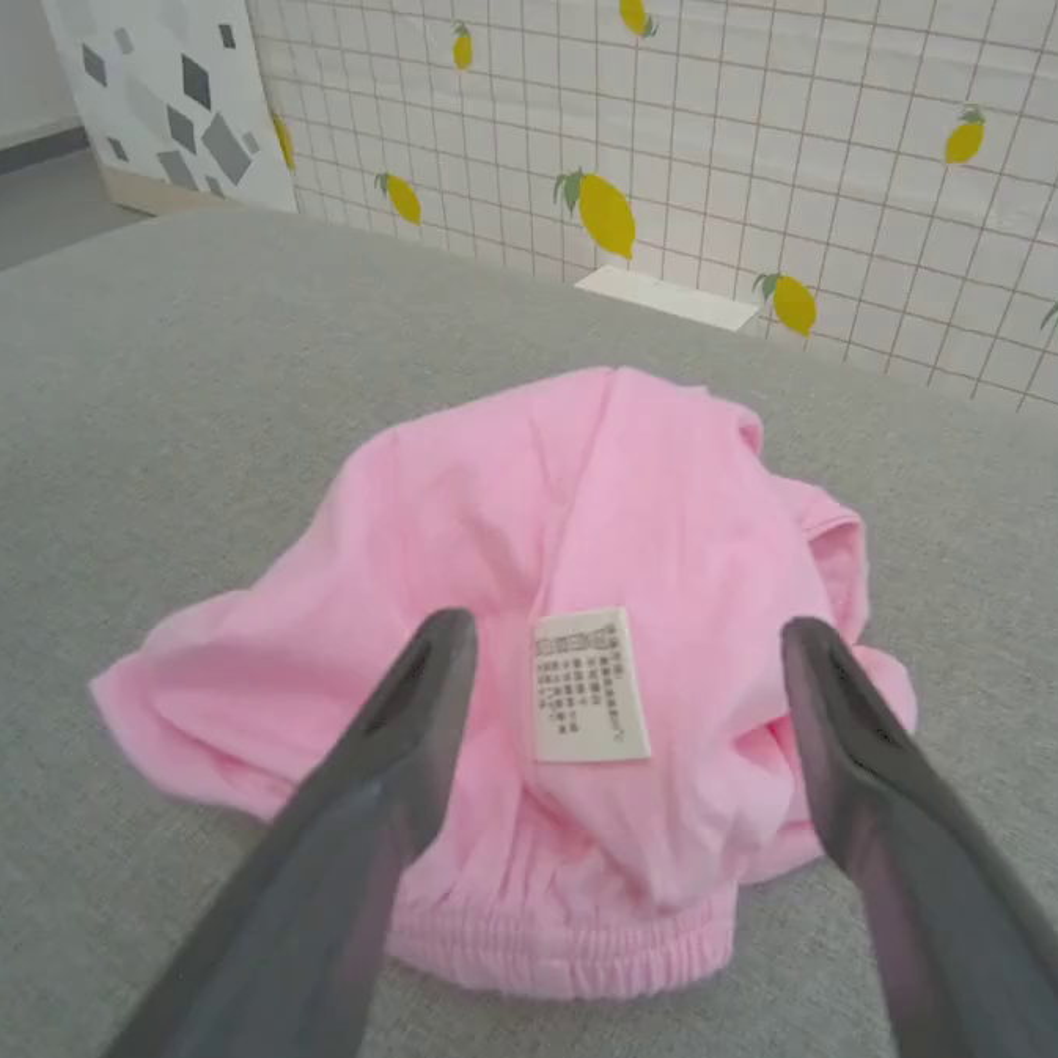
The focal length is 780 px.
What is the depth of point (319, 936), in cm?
6.7
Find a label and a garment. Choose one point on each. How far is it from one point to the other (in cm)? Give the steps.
Label: at (588, 686), depth ≈ 14.3 cm
Garment: at (554, 629), depth ≈ 14.8 cm
Gap in the image plane ≈ 1.2 cm
Depth gap = 14.8 - 14.3 = 0.5 cm
Straight-line distance = √(gap in the image plane² + depth gap²) = √(1.2² + 0.5²) = 1.3 cm
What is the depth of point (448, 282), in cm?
45.1
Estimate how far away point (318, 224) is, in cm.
52.9
